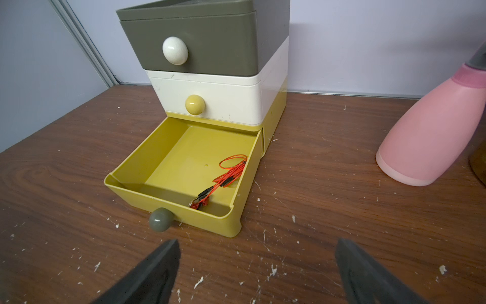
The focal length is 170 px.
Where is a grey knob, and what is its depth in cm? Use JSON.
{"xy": [161, 220], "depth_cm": 22.2}
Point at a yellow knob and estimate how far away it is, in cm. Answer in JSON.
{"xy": [195, 101], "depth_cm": 25.9}
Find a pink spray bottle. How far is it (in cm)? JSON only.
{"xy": [427, 138], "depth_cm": 21.7}
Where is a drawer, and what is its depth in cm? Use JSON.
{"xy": [171, 168], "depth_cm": 32.7}
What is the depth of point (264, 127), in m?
0.296
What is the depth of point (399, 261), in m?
0.199
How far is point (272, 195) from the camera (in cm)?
27.4
